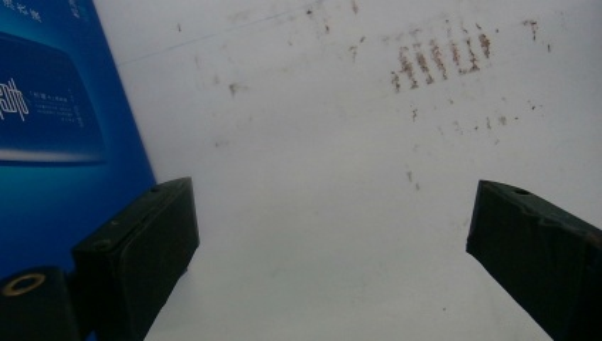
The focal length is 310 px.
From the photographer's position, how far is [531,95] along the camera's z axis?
21.8cm

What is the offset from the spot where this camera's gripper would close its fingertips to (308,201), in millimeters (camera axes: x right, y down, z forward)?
(-4, 15, 120)

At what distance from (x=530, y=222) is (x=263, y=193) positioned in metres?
0.182

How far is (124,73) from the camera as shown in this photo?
9.00 inches

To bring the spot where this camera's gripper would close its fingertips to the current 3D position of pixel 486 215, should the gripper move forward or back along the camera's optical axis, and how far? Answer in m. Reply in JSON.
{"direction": "back", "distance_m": 0.025}

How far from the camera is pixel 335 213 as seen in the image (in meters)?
0.234

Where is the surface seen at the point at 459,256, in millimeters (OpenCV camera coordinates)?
(120, 65, 233)

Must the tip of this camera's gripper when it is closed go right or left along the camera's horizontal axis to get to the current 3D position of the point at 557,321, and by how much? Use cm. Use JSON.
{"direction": "right", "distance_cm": 4.6}

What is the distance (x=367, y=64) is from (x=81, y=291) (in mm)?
209

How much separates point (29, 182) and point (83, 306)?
4.13 inches

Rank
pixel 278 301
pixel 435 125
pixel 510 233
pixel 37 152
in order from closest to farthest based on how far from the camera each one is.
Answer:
pixel 510 233 → pixel 37 152 → pixel 435 125 → pixel 278 301

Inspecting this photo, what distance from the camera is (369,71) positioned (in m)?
0.221

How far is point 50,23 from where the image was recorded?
172mm

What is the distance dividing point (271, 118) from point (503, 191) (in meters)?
0.169

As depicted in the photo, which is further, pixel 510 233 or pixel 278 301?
pixel 278 301

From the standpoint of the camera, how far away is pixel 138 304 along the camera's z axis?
67 millimetres

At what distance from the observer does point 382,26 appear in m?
0.217

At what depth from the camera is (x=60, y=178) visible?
148mm

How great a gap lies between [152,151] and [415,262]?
21.8cm

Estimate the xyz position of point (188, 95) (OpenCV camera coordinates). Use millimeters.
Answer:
(-84, -56, 229)

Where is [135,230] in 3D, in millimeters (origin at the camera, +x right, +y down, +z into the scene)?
(-37, 13, 68)

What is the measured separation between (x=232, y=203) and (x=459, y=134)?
176mm

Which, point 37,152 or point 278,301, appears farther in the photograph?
point 278,301

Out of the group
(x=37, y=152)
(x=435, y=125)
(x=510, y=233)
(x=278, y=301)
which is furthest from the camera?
(x=278, y=301)

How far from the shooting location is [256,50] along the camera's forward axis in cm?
22.3

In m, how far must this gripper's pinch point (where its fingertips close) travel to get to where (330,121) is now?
0.121
